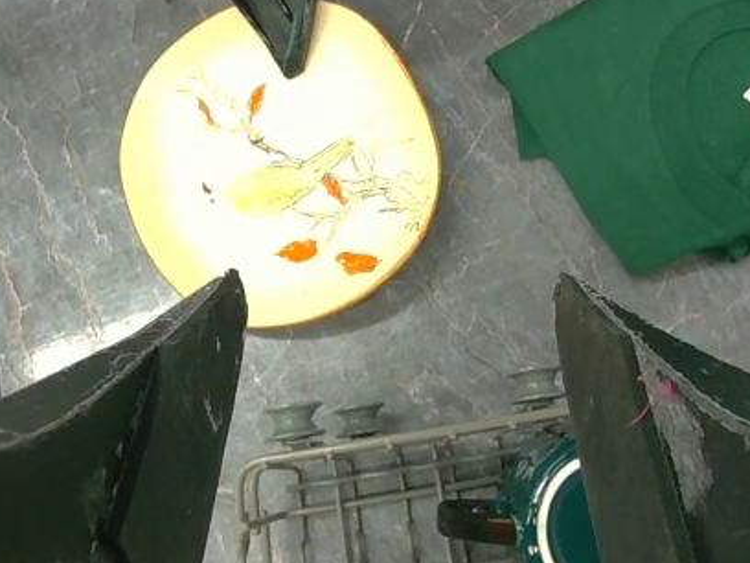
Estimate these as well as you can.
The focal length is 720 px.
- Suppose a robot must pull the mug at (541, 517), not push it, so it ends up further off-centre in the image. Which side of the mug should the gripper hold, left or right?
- right
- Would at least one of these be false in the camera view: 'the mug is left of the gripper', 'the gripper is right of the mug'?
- yes
